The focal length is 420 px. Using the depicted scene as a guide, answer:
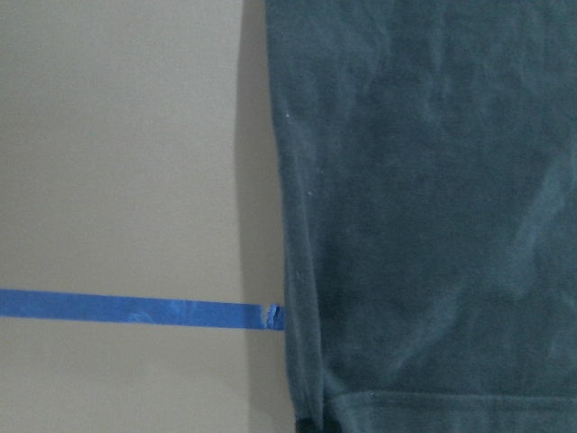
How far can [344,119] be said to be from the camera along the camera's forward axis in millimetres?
188

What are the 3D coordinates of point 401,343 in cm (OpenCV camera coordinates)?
(5.0, 5.5, 18.4)

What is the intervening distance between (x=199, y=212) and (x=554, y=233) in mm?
173

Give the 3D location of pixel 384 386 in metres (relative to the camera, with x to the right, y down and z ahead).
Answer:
(0.041, 0.072, 0.181)

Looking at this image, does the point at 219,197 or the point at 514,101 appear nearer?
the point at 219,197

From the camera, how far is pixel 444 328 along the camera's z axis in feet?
0.62

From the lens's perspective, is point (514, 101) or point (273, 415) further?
point (514, 101)

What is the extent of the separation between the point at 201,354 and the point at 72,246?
0.06m

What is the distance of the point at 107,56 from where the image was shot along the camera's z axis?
16.4cm

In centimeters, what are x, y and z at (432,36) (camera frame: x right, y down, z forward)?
(6.9, -8.7, 20.1)

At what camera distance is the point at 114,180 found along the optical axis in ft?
0.53

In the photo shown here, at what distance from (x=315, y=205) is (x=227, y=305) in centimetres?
5.6

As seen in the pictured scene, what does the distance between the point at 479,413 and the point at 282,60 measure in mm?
182

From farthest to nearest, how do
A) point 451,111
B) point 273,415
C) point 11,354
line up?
point 451,111 → point 273,415 → point 11,354

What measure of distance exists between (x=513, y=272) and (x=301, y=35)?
149 millimetres

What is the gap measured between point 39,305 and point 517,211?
21.3cm

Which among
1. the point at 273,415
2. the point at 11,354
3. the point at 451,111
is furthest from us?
the point at 451,111

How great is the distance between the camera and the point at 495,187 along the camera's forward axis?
0.20m

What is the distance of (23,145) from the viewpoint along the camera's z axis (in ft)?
0.51

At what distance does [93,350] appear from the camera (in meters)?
0.16

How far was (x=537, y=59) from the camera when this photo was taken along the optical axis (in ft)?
0.70

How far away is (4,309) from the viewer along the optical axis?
0.15 meters

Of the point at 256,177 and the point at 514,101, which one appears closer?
the point at 256,177
